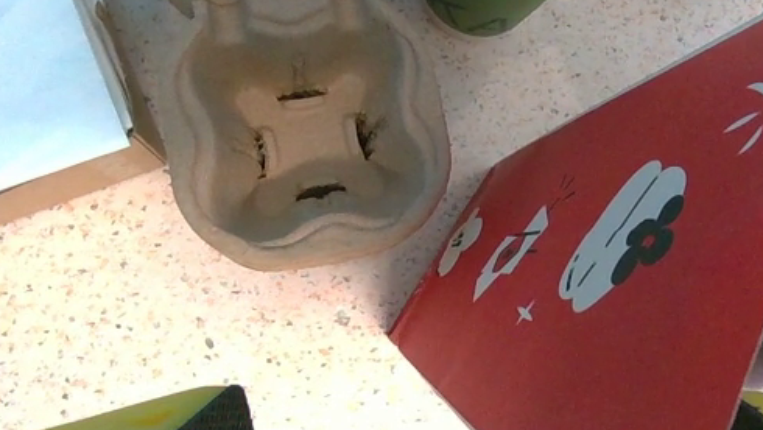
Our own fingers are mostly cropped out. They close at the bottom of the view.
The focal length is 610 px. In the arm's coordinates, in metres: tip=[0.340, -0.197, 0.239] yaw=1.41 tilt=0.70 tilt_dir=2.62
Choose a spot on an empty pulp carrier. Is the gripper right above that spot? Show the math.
Empty pulp carrier: at (274, 58)
Spot straight below the gripper: (351, 339)
Gap right in the picture ≈ -0.041 m
Gap up in the picture ≈ 0.117 m
Picture right, in the arm's axes = (cos(yaw), sin(yaw)) = (cos(1.41), sin(1.41)) = (0.160, 0.987)
Picture up, in the arm's axes = (-sin(yaw), cos(yaw)) = (-0.987, 0.160)
Move = gap right * picture right + gap up * picture up = -0.041 * (0.160, 0.987) + 0.117 * (-0.987, 0.160) = (-0.122, -0.022) m
New position = tip + move = (0.340, -0.197) + (-0.122, -0.022) = (0.218, -0.219) m
Distance to move = sqrt((-0.122)^2 + (-0.022)^2) = 0.124 m
Lined up (within 0.02 m)? 0.124 >= 0.02, so no
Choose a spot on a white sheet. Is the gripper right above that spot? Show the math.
White sheet: at (33, 11)
Spot straight below the gripper: (351, 339)
Gap right in the picture ≈ -0.134 m
Gap up in the picture ≈ 0.130 m
Picture right, in the arm's axes = (cos(yaw), sin(yaw)) = (cos(1.41), sin(1.41)) = (0.160, 0.987)
Picture up, in the arm's axes = (-sin(yaw), cos(yaw)) = (-0.987, 0.160)
Move = gap right * picture right + gap up * picture up = -0.134 * (0.160, 0.987) + 0.130 * (-0.987, 0.160) = (-0.150, -0.111) m
New position = tip + move = (0.340, -0.197) + (-0.150, -0.111) = (0.190, -0.308) m
Distance to move = sqrt((-0.150)^2 + (-0.111)^2) = 0.187 m
Lined up (within 0.02 m)? 0.187 >= 0.02, so no
